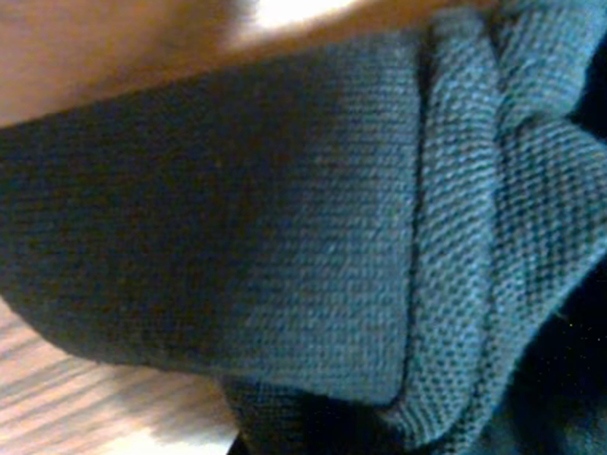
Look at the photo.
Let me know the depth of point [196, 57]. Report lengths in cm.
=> About 7.4cm from the camera.
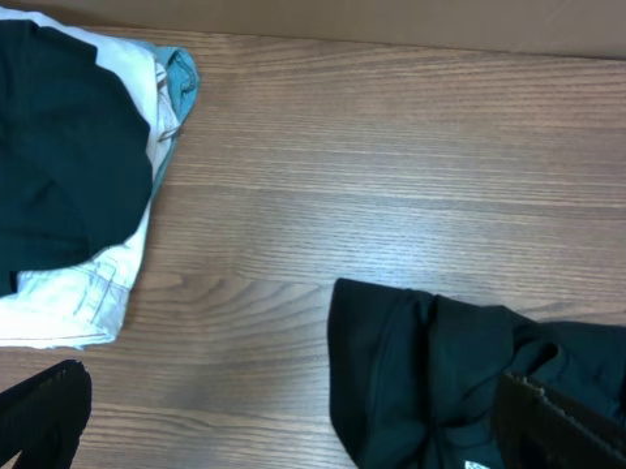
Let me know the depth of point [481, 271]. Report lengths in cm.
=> About 41.6cm from the camera.
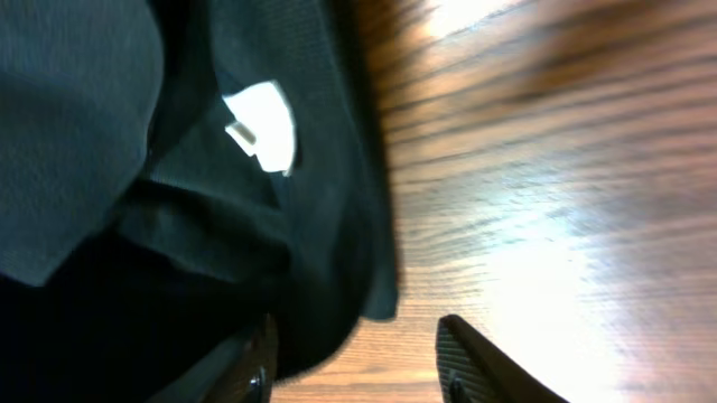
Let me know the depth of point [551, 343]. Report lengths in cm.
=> About 15.6cm from the camera.
